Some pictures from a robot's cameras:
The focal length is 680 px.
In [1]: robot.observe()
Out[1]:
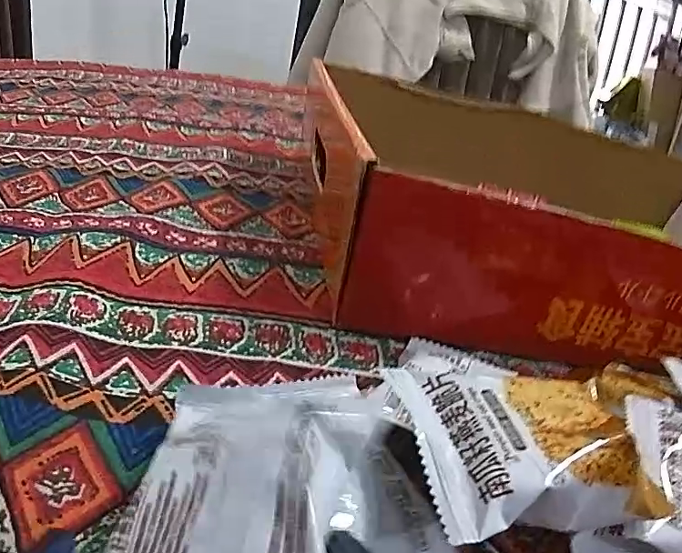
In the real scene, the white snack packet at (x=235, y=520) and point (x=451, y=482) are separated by 59 mm, point to point.
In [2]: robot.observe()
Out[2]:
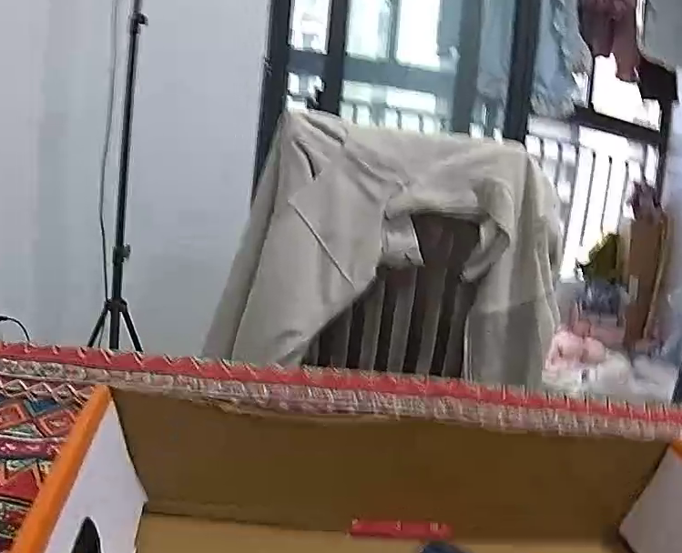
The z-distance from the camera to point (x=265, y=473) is 334 mm.
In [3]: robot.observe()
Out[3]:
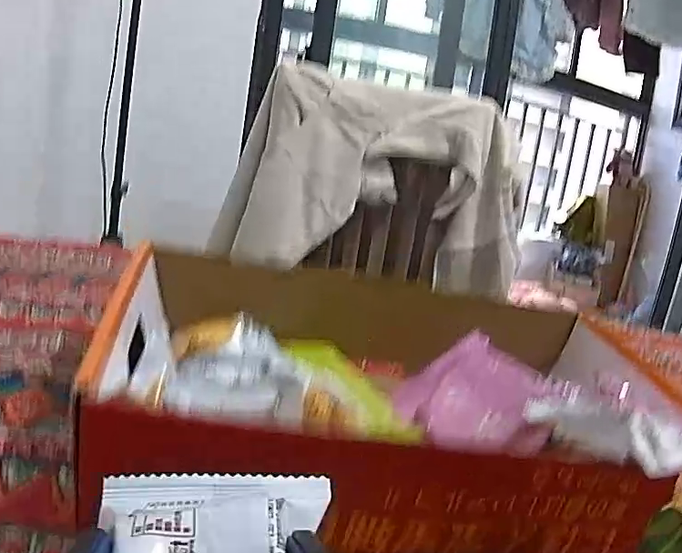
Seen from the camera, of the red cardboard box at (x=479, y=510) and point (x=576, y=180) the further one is point (x=576, y=180).
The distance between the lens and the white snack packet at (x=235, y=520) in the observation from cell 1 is 140 mm.
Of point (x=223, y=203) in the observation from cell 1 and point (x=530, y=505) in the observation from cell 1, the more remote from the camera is point (x=223, y=203) in the observation from cell 1.
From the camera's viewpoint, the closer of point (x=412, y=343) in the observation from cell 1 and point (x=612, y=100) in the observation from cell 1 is point (x=412, y=343) in the observation from cell 1.
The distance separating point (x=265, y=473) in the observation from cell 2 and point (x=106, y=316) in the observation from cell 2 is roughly 1418 mm.
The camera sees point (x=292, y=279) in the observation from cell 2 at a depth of 1102 mm.
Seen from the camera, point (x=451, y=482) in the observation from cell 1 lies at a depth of 169 mm.
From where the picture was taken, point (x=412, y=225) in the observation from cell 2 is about 1139 mm away.
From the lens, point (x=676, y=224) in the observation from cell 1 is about 518 mm away.
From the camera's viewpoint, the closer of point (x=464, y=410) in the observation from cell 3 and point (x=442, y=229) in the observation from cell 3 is point (x=464, y=410) in the observation from cell 3.
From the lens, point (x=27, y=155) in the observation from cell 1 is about 391 mm away.
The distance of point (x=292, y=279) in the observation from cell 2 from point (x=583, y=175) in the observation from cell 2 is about 3308 mm.
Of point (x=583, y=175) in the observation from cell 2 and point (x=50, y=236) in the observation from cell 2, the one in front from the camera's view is point (x=50, y=236) in the observation from cell 2.
